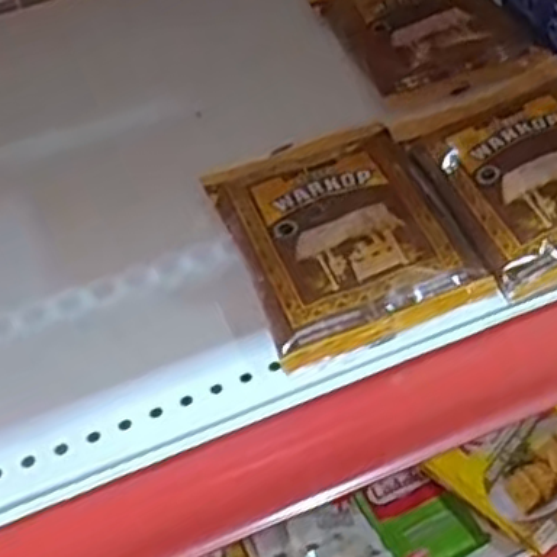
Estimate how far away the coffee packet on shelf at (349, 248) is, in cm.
40.9
